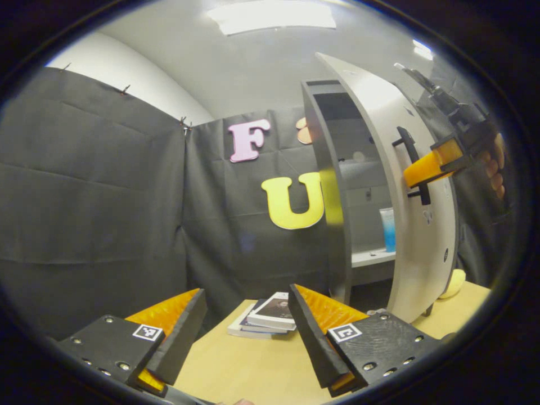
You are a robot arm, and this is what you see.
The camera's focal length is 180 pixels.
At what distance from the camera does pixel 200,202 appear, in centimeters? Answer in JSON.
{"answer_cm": 111.3}
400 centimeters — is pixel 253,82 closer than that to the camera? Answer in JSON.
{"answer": true}
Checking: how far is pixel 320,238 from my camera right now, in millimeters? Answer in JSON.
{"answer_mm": 968}
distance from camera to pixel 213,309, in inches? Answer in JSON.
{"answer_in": 38.5}
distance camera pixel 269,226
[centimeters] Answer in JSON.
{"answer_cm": 103.7}
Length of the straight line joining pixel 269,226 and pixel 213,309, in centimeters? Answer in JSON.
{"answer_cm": 75.9}
